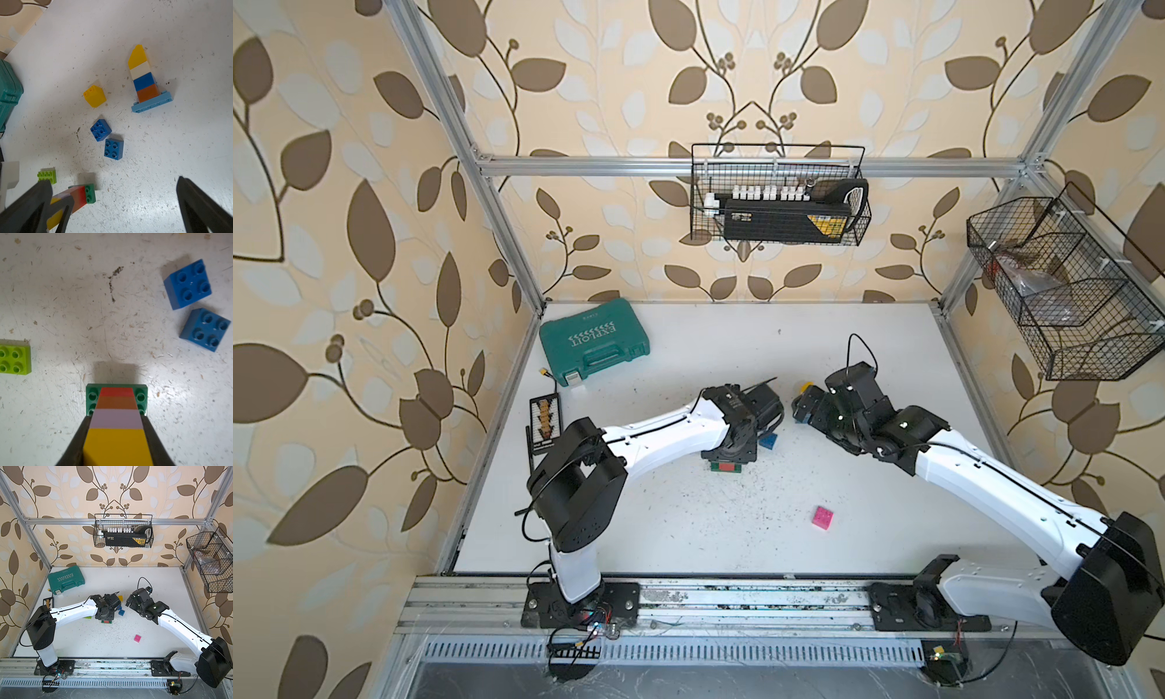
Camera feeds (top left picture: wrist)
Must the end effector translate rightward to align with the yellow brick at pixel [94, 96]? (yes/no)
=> no
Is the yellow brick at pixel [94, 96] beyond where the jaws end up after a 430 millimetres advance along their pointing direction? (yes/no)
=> no
